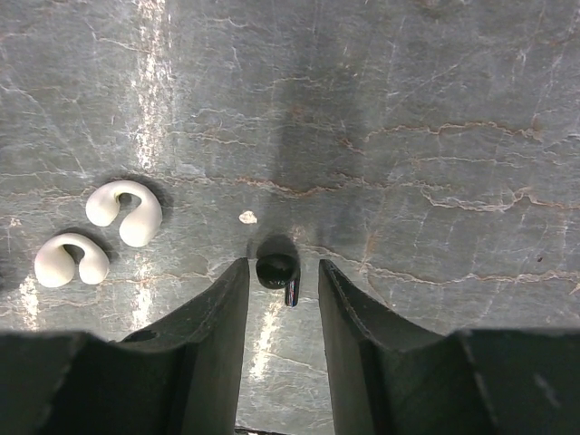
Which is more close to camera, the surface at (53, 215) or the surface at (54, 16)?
surface at (54, 16)
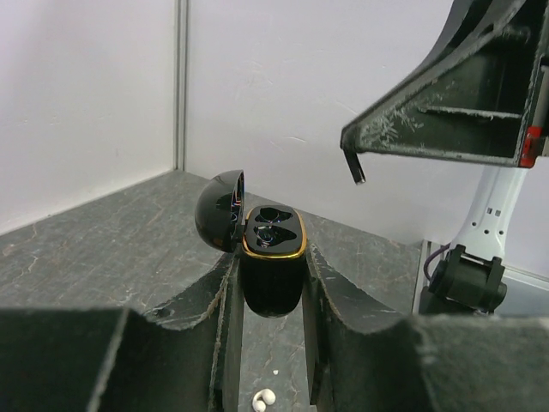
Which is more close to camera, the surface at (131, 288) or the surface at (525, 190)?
surface at (131, 288)
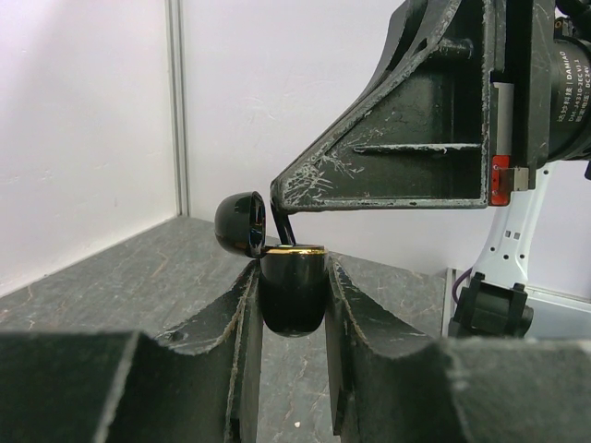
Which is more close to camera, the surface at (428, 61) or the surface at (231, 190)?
surface at (428, 61)
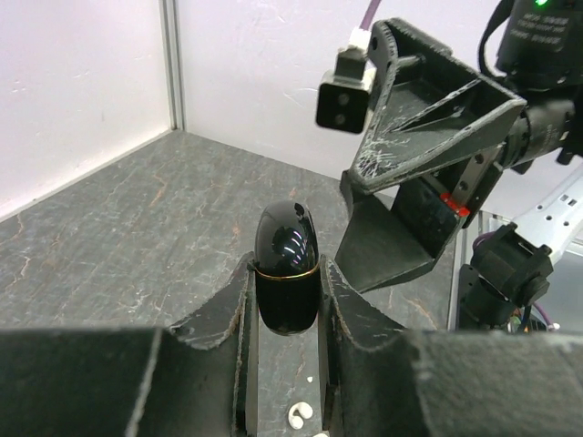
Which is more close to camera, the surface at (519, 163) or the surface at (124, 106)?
surface at (519, 163)
